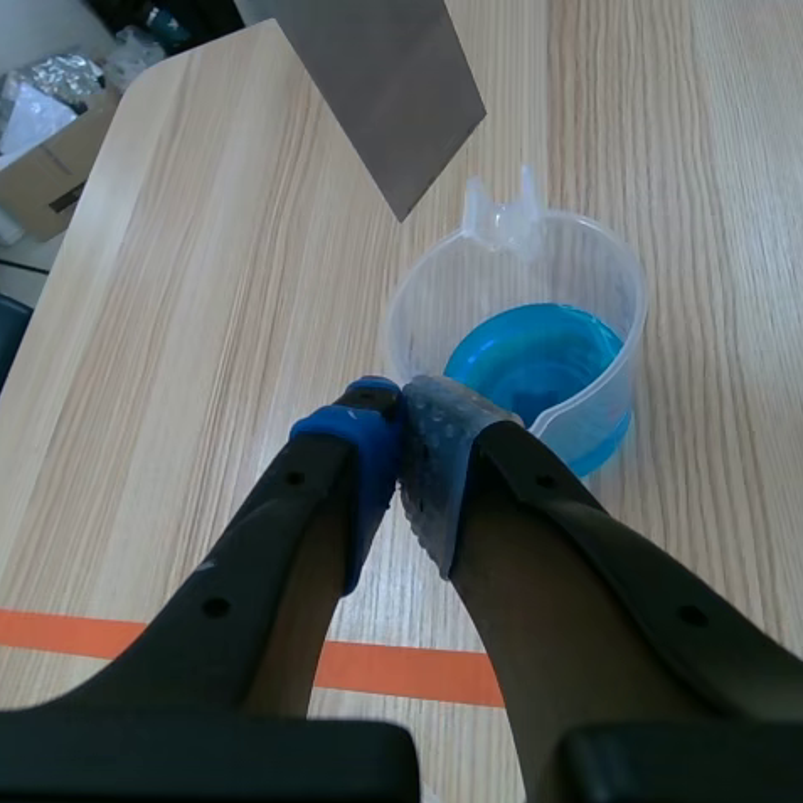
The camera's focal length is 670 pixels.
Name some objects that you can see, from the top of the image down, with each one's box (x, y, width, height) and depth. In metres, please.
- clear plastic bag: [104, 25, 61, 68], 1.973 m
- clear plastic cup: [384, 167, 262, 309], 0.283 m

